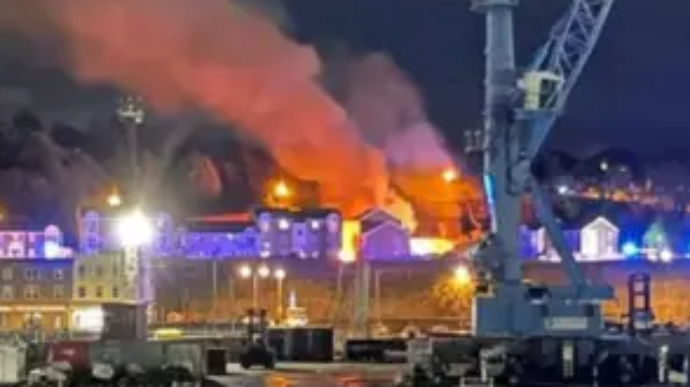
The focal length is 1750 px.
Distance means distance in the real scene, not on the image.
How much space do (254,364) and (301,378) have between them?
6.86 m

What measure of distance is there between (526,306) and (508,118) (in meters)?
7.00

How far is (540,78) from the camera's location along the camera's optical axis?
215 feet

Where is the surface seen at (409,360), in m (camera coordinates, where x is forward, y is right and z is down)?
(57.98, 2.14, 5.49)

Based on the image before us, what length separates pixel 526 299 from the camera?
213ft

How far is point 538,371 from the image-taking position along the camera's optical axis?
1934 inches

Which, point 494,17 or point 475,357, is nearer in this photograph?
point 475,357

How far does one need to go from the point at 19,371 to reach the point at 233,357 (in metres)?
9.90

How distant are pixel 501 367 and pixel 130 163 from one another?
25561 millimetres

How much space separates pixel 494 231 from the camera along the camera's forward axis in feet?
215

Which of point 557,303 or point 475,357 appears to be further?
point 557,303

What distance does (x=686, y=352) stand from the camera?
175 feet

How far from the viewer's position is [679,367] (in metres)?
50.9

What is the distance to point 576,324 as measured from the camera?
63186 mm

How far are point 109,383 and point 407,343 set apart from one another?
1886 centimetres

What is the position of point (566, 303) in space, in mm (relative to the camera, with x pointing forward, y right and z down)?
(64696, 8218, 4090)

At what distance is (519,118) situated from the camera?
64.8 metres

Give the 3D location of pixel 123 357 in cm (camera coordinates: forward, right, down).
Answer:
(5147, -643, 476)

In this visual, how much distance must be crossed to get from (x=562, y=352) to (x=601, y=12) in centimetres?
2180

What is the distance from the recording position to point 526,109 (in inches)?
2544
